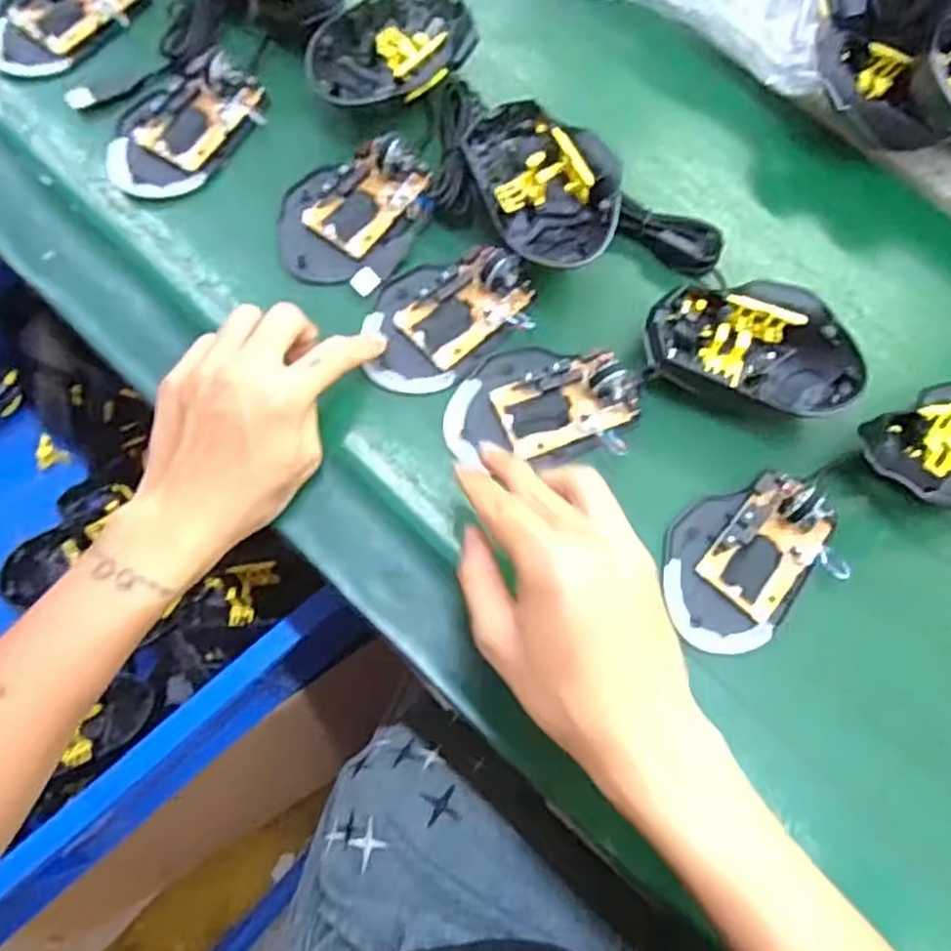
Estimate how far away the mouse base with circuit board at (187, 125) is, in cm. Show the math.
Edges: (120, 191), (242, 70)
Physical span ≈ 10.7 cm
Span in the image = √((242 - 120)² + (191 - 70)²) = 172 px
Focal length ≈ 750 px
Depth = focal length · physical span / span in the image = 750 · 10.7 / 172 = 46.7 cm
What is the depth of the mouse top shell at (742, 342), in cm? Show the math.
Edges: (643, 332), (867, 369)
Physical span ≈ 13.2 cm
Span in the image = √((867 - 643)² + (369 - 332)²) = 227 px
Depth = focal length · physical span / span in the image = 750 · 13.2 / 227 = 43.6 cm
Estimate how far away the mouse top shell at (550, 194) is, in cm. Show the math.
Edges: (535, 101), (535, 264)
Physical span ≈ 9.7 cm
Span in the image = 264 - 101 = 163 px
Depth = focal length · physical span / span in the image = 750 · 9.7 / 163 = 44.6 cm
